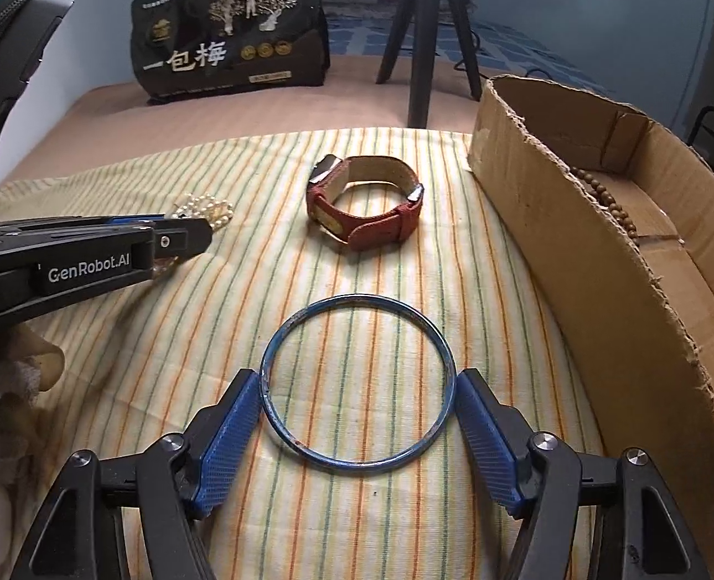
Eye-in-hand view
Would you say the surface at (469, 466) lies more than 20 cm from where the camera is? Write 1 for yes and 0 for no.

0

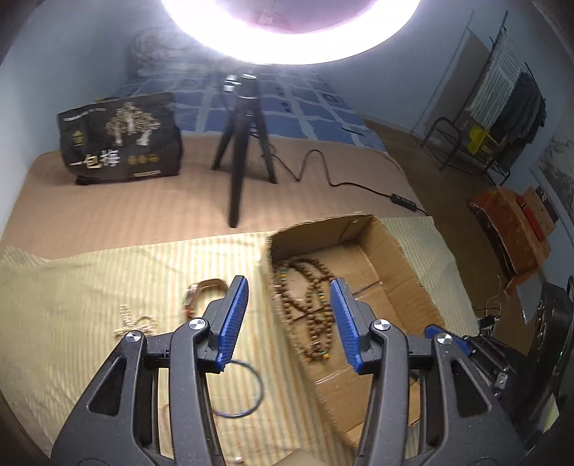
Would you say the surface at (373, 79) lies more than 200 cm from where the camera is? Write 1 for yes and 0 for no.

0

